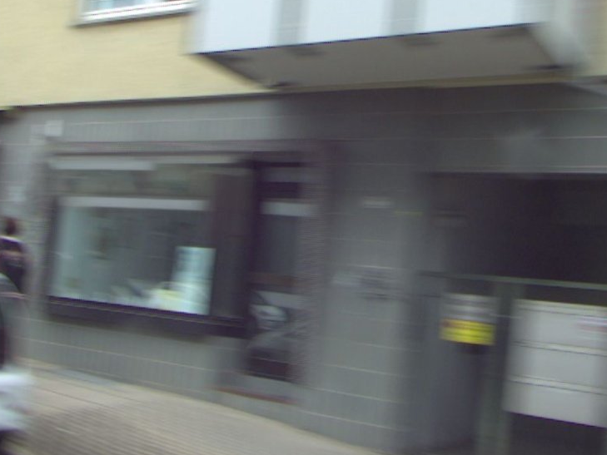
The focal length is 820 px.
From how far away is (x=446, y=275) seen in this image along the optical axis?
8.14 metres

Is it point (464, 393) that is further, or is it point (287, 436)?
point (464, 393)

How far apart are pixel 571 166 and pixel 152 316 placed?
498 centimetres

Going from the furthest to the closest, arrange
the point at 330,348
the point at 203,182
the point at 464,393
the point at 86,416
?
1. the point at 203,182
2. the point at 464,393
3. the point at 330,348
4. the point at 86,416

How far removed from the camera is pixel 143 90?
10175 millimetres

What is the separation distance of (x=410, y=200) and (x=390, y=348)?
1.42 metres

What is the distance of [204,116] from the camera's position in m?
9.74

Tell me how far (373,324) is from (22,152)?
5868 mm

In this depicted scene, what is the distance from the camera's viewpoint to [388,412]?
7926mm

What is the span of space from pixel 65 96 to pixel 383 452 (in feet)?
20.4

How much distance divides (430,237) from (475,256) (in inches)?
52.7

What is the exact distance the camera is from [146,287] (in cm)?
1235

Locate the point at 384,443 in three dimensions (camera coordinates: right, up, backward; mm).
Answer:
(798, -2048, -7900)

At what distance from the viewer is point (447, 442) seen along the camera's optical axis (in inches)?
370

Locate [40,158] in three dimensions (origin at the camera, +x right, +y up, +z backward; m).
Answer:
(-3.51, 0.87, -11.23)

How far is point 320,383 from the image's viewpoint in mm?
8386

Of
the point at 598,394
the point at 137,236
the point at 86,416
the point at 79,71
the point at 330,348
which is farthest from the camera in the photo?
the point at 137,236

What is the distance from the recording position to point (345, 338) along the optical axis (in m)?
8.32

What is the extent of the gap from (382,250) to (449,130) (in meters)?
1.31

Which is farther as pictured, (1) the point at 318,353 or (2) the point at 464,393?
(2) the point at 464,393

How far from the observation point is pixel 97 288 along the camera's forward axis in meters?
11.5

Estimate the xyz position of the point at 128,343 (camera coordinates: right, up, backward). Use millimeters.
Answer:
(-2111, -1363, -9920)

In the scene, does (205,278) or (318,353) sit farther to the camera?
(205,278)
